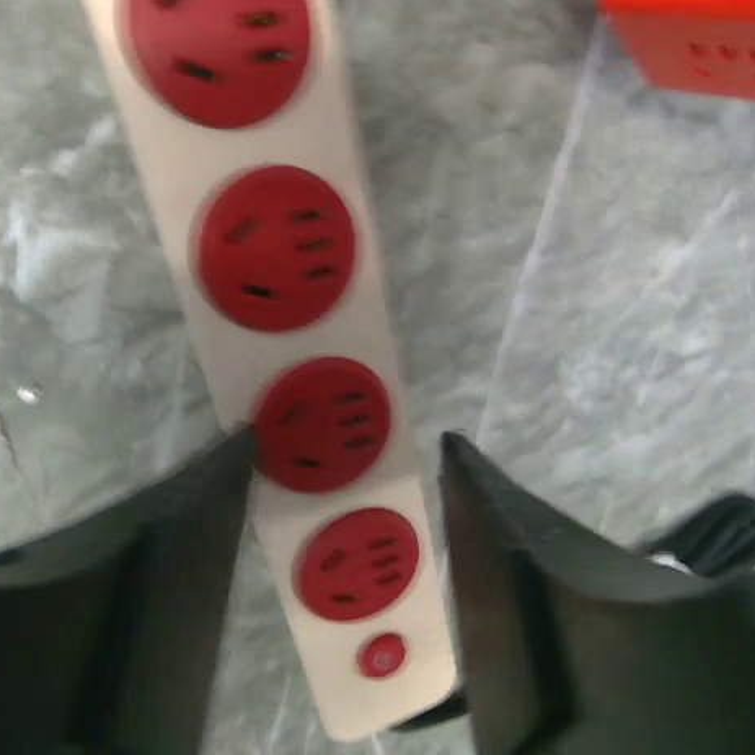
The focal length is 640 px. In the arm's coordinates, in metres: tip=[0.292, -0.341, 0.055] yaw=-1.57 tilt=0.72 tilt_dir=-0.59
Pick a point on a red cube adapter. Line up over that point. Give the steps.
Red cube adapter: pixel (750, 36)
Spot straight below the gripper: (326, 426)
Error right in the picture ≈ 0.081 m
Error up in the picture ≈ 0.089 m
Picture right, in the arm's axes = (cos(yaw), sin(yaw)) = (cos(-1.57), sin(-1.57)) = (0.001, -1.000)
Picture up, in the arm's axes = (-sin(yaw), cos(yaw)) = (1.000, 0.001)
Move = error right × picture right + error up × picture up = 0.081 × (0.001, -1.000) + 0.089 × (1.000, 0.001) = (0.089, -0.081) m
Goal = tip + move = (0.292, -0.341) + (0.089, -0.081) = (0.381, -0.422) m
Length of the move = √(0.089² + (-0.081)²) = 0.120 m
Already lined up (within 0.02 m)? 0.120 ≥ 0.02, so no
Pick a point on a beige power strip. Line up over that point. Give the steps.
Beige power strip: pixel (225, 62)
Spot straight below the gripper: (326, 426)
Error right in the picture ≈ -0.021 m
Error up in the picture ≈ 0.080 m
Picture right, in the arm's axes = (cos(yaw), sin(yaw)) = (cos(-1.57), sin(-1.57)) = (0.001, -1.000)
Picture up, in the arm's axes = (-sin(yaw), cos(yaw)) = (1.000, 0.001)
Move = error right × picture right + error up × picture up = -0.021 × (0.001, -1.000) + 0.080 × (1.000, 0.001) = (0.080, 0.021) m
Goal = tip + move = (0.292, -0.341) + (0.080, 0.021) = (0.372, -0.320) m
Length of the move = √(0.080² + 0.021²) = 0.083 m
Already lined up (within 0.02 m)? 0.083 ≥ 0.02, so no
